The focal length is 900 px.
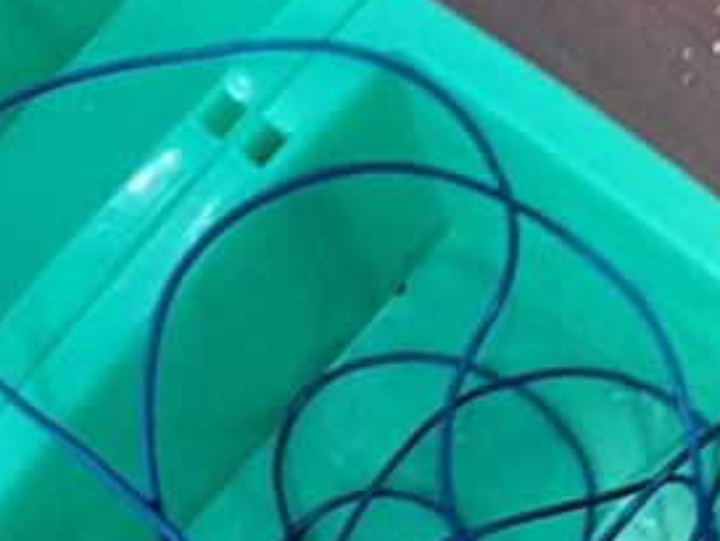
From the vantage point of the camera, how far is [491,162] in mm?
141

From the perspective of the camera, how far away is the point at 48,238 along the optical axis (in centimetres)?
23.0

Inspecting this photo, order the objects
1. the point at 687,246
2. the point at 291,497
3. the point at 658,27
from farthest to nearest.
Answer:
the point at 658,27
the point at 291,497
the point at 687,246

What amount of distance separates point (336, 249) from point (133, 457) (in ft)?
0.176

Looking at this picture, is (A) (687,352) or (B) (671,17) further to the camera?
(B) (671,17)

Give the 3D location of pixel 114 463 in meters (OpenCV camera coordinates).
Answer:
(-0.041, 0.032, 0.143)

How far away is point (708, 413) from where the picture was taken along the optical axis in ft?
0.522

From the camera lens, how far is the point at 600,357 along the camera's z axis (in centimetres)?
18.8

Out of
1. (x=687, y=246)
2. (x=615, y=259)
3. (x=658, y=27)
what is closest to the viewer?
(x=687, y=246)

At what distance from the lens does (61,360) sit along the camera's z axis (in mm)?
131

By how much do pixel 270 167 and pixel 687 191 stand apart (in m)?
0.061

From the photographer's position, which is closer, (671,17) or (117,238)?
(117,238)

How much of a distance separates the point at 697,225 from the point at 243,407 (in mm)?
98

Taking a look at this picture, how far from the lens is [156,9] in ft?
0.796

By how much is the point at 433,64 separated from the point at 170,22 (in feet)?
0.417

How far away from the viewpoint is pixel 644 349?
0.532 feet

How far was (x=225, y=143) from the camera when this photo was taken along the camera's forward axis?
137 mm

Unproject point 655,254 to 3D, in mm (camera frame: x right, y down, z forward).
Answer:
(43, -3, 126)

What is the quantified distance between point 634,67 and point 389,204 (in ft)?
0.274

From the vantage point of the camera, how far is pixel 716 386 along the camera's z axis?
0.145 m

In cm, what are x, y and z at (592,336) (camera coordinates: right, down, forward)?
(4.9, 1.4, 18.5)

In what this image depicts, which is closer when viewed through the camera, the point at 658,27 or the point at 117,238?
the point at 117,238

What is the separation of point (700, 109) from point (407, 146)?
0.316ft
